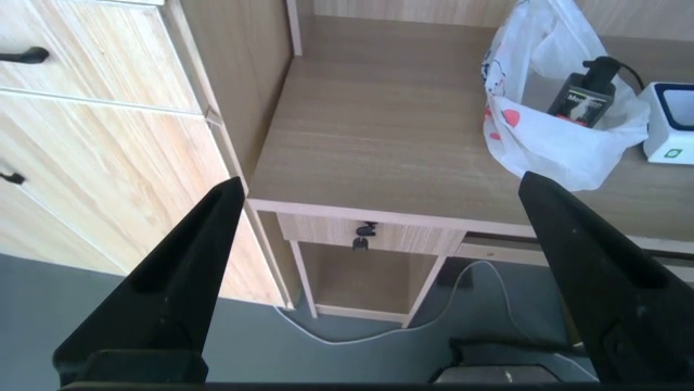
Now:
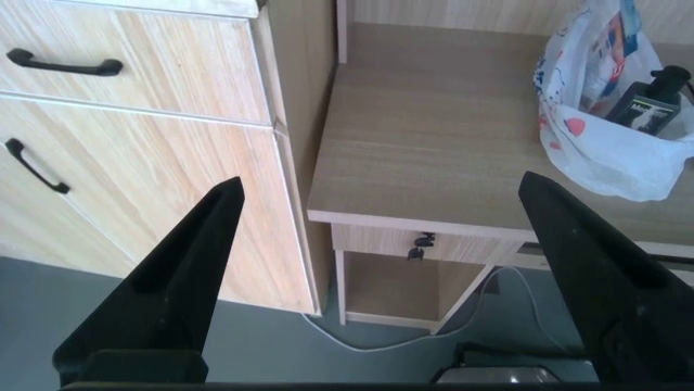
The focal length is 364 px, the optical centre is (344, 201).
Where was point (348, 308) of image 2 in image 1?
[317, 301]
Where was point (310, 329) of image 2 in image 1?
[284, 323]
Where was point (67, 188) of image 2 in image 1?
[22, 178]
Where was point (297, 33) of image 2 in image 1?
[229, 23]
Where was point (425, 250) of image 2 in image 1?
[369, 239]
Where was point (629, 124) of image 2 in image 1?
[568, 115]
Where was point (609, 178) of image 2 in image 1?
[544, 168]
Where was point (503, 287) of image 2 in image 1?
[477, 281]
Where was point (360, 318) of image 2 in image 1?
[331, 311]
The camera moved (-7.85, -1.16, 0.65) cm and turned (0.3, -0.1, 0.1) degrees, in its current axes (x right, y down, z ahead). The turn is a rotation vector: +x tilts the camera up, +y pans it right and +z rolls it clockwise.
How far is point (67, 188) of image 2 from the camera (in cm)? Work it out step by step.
In image 1: (22, 178)
Lens distortion: small
Corrected for the turn = (22, 178) rotated by (-0.3, 0.1, -0.1) degrees = (23, 181)
Parallax in x = 23 − 67 = -44 px
Pixels from centre = 23 − 344 = -321 px
Depth = (focal length × move right − pixels from centre × move ahead) ÷ parallax = (364 × (-7.85) − (-321) × 0.65) ÷ (-44) = (-2857.4 − (-208.65)) ÷ (-44) = -2648.75 ÷ (-44) = 60.2 cm
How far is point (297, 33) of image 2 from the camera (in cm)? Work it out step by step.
In image 1: (229, 23)
Lens distortion: small
Corrected for the turn = (229, 23) rotated by (-0.3, 0.1, -0.1) degrees = (230, 26)
Parallax in x = 230 − 297 = -67 px
Pixels from centre = 230 − 344 = -114 px
Depth = (focal length × move right − pixels from centre × move ahead) ÷ parallax = (364 × (-7.85) − (-114) × 0.65) ÷ (-67) = (-2857.4 − (-74.1)) ÷ (-67) = -2783.3 ÷ (-67) = 41.5 cm
